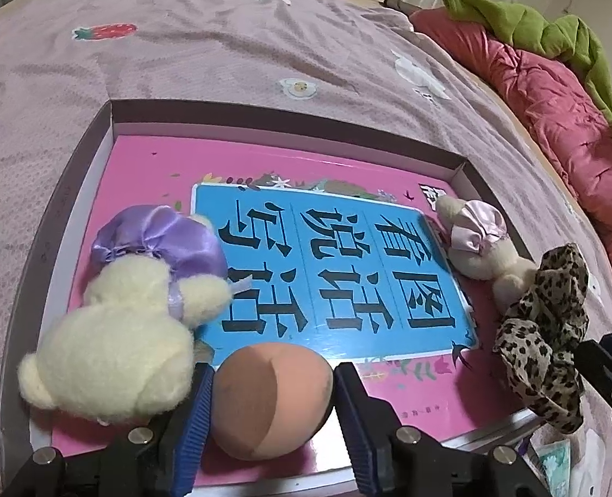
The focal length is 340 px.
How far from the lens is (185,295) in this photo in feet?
0.361

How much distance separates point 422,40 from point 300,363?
72.6cm

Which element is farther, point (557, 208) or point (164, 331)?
point (557, 208)

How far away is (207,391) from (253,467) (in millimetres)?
43

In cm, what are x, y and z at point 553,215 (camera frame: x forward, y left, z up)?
(37.1, -34.5, 5.6)

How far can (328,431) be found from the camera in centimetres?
12.6

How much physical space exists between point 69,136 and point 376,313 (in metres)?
0.229

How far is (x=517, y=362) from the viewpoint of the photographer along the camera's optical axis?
140 millimetres

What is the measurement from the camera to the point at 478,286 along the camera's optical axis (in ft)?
0.709

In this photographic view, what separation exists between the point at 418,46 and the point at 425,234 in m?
0.561

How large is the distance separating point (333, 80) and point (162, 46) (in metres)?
0.183

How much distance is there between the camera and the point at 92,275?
0.132 m

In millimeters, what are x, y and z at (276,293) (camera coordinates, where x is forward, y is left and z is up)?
(160, 14, -22)

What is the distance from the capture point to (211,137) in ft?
0.718

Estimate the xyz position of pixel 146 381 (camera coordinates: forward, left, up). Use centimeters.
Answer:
(7.8, 4.3, -3.6)

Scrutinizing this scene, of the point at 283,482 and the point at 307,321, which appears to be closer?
the point at 283,482

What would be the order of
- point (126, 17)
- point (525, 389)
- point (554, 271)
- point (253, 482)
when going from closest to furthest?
point (253, 482)
point (525, 389)
point (554, 271)
point (126, 17)

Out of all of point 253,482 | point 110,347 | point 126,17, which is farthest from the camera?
point 126,17

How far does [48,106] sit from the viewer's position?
0.185 metres

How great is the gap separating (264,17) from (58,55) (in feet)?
0.945

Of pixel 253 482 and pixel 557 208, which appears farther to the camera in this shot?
pixel 557 208

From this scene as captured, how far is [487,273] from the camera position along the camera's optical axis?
0.653 feet

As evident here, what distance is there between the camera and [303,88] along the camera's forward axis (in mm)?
296
